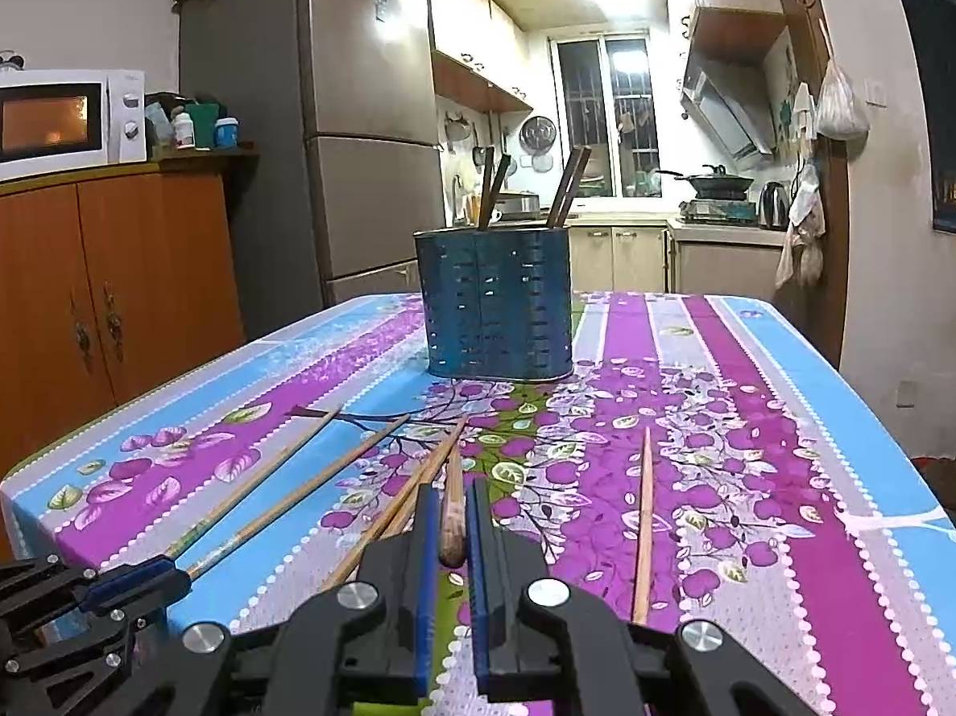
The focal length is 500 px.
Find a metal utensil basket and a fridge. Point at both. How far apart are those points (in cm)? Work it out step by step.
Metal utensil basket: at (497, 290), depth ≈ 43.3 cm
Fridge: at (313, 35), depth ≈ 92.1 cm
Offset across the image ≈ 81.9 cm
Depth offset = 92.1 - 43.3 = 48.8 cm
Total distance = √(offset across the image² + depth offset²) = √(81.9² + 48.8²) = 95.3 cm
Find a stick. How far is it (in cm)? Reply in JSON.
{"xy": [287, 504], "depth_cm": 29.4}
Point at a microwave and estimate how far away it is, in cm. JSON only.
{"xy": [68, 122], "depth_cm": 68.1}
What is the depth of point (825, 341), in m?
1.31
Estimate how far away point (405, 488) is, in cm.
30.0
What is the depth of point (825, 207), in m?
1.16
